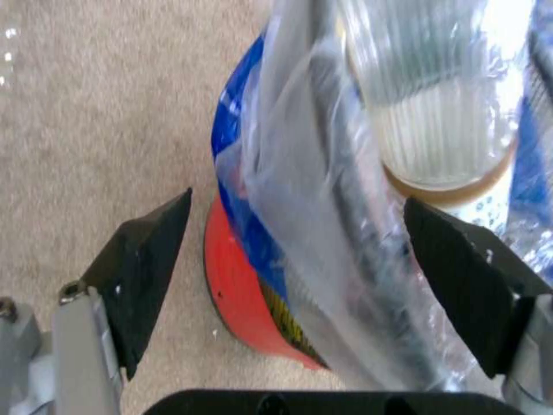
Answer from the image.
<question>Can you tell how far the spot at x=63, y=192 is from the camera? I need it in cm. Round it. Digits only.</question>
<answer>27</answer>
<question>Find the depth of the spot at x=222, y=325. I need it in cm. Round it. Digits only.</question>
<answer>32</answer>
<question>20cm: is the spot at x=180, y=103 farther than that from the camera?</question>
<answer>Yes</answer>
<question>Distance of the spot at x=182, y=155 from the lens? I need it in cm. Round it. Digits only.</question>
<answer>33</answer>
